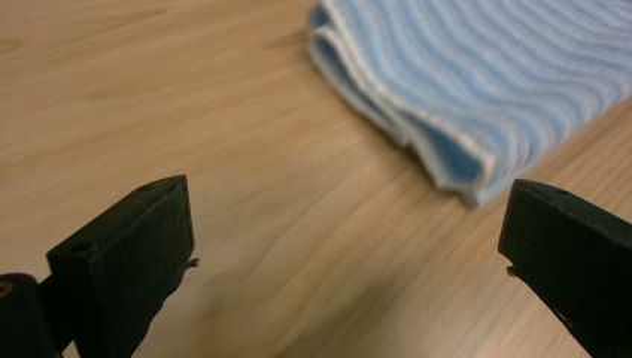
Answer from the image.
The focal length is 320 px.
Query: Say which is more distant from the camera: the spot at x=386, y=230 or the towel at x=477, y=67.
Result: The towel at x=477, y=67
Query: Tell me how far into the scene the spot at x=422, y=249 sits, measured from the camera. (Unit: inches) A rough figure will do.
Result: Approx. 5 inches
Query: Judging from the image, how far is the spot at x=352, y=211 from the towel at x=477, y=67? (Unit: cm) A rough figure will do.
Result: Approx. 13 centimeters
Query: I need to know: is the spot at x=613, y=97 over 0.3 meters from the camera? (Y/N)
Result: N
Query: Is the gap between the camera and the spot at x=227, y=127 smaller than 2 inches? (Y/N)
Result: N
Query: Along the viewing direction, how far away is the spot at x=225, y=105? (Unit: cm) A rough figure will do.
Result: Approx. 16 centimeters
